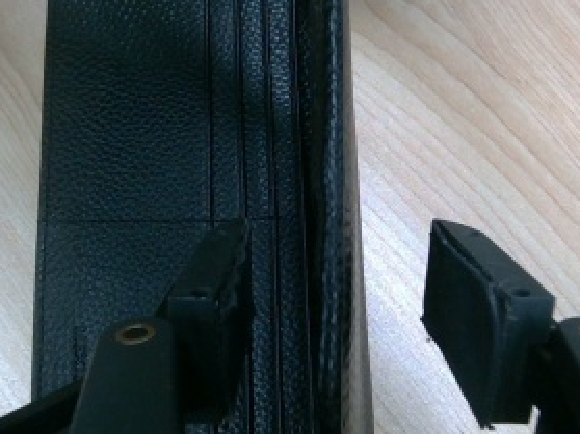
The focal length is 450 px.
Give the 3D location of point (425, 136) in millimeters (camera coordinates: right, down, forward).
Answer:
(50, -30, 167)

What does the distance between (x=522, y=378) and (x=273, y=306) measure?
84mm

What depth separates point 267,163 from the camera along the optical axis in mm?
150

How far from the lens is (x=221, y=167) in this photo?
0.15 metres

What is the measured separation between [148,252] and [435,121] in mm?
112

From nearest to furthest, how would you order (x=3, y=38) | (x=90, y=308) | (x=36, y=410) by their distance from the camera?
1. (x=36, y=410)
2. (x=90, y=308)
3. (x=3, y=38)

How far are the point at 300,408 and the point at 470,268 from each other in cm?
8.5

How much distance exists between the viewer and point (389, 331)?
0.16 metres

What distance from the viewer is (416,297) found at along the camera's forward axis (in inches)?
6.21

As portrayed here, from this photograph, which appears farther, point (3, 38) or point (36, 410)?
point (3, 38)

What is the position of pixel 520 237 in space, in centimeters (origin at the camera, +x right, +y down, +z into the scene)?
(8.5, 0.8, 16.3)

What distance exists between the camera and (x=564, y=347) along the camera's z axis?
0.210 ft

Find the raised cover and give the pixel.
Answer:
(331, 133)

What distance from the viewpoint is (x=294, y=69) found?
153mm

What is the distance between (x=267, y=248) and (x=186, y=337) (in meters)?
0.07

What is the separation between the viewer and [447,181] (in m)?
0.17

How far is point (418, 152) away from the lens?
0.17 meters

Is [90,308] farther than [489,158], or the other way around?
[489,158]
